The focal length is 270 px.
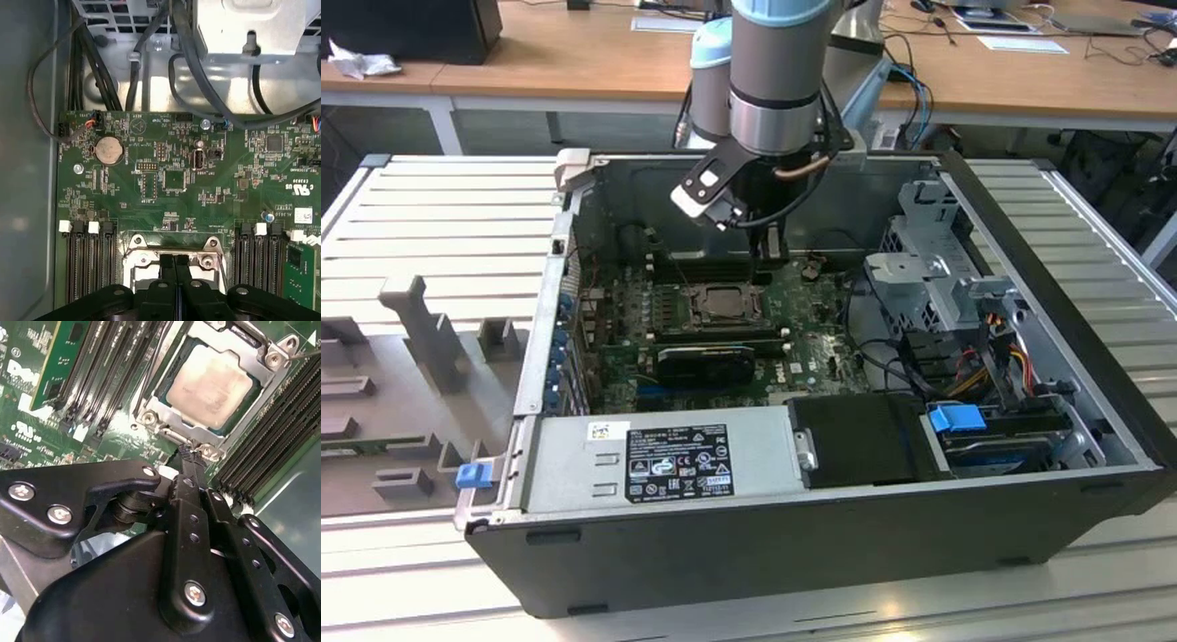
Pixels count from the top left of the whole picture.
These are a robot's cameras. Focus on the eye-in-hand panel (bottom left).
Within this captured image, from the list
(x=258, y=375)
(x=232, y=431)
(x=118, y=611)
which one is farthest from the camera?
(x=232, y=431)

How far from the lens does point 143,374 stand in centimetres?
16.3

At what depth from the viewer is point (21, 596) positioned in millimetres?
65

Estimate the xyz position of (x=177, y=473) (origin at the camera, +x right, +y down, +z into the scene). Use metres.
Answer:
(0.009, -0.004, 0.139)

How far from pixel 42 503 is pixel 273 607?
0.067 meters

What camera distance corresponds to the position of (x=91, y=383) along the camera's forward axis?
16.5 cm

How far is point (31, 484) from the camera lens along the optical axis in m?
0.075

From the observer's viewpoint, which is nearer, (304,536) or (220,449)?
(304,536)

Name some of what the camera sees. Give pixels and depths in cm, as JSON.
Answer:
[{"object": "cpu cover", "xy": [175, 431], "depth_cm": 17.9}]

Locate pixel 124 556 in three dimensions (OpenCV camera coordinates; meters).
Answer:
(-0.010, 0.020, 0.072)

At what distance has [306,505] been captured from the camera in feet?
0.576

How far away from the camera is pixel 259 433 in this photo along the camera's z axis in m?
0.182

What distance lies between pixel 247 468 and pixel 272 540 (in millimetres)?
96

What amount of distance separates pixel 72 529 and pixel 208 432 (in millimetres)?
130

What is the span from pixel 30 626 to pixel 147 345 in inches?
5.90

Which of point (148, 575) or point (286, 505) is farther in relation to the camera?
point (286, 505)

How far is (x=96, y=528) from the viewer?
99mm

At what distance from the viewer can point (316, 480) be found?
177 millimetres
